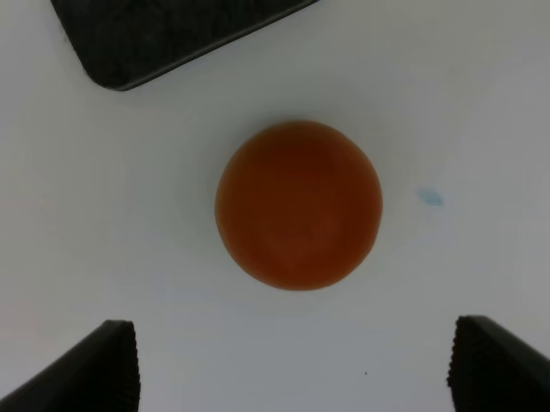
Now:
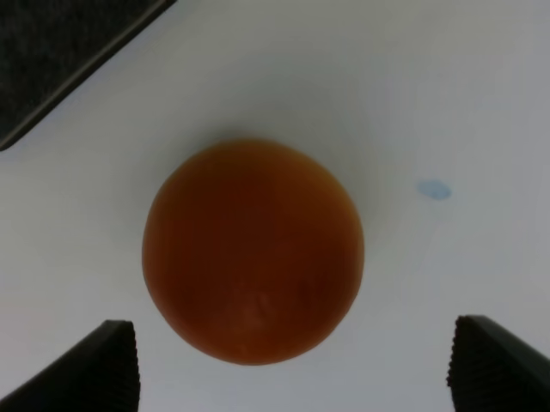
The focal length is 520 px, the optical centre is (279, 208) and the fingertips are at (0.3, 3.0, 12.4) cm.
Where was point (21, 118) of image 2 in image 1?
[159, 67]
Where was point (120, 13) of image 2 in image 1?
[252, 14]
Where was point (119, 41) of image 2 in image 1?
[242, 33]
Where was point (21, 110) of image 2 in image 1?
[160, 61]
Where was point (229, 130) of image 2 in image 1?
[289, 116]
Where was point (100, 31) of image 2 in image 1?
[235, 22]
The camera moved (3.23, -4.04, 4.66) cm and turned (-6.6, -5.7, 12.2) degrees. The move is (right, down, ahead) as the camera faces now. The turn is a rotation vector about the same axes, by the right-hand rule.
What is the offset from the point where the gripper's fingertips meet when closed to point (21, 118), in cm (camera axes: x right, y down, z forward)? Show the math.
Same point in image 1: (159, 67)
Lens distortion: small
Corrected for the turn = (159, 67) rotated by (6.6, 5.7, -12.2) degrees = (175, 28)
Parallax in x = 175 − 21 = 154 px
Pixels from centre = 175 − 279 = -104 px
Depth = (focal length × move right − pixels from centre × move ahead) / parallax = (520 × 3.23 − (-104) × 4.66) / 154 = (1679.6 − (-484.64)) / 154 = 2164.24 / 154 = 14.1 cm
Right of the camera = (x − centre x) × depth / focal length = (21 − 279) × 14.1 / 520 = -7.0 cm
Down from the camera = (y − centre y) × depth / focal length = (118 − 208) × 14.1 / 520 = -2.4 cm
Offset = (right, down, depth) − fingertips = (-7.0, -2.4, 14.1) − (0.3, 3.0, 12.4) = (-7.3, -5.4, 1.7) cm
Between the fingers? no
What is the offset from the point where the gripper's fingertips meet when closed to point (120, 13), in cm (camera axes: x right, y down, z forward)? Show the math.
Same point in image 1: (252, 14)
Lens distortion: small
Corrected for the turn = (252, 14) rotated by (6.6, 5.7, -12.2) degrees = (255, -51)
Parallax in x = 255 − 120 = 135 px
Pixels from centre = 255 − 279 = -24 px
Depth = (focal length × move right − pixels from centre × move ahead) / parallax = (520 × 3.23 − (-24) × 4.66) / 135 = (1679.6 − (-111.84)) / 135 = 1791.44 / 135 = 13.3 cm
Right of the camera = (x − centre x) × depth / focal length = (120 − 279) × 13.3 / 520 = -4.1 cm
Down from the camera = (y − centre y) × depth / focal length = (13 − 208) × 13.3 / 520 = -5.0 cm
Offset = (right, down, depth) − fingertips = (-4.1, -5.0, 13.3) − (0.3, 3.0, 12.4) = (-4.4, -8.0, 0.9) cm
Between the fingers? no
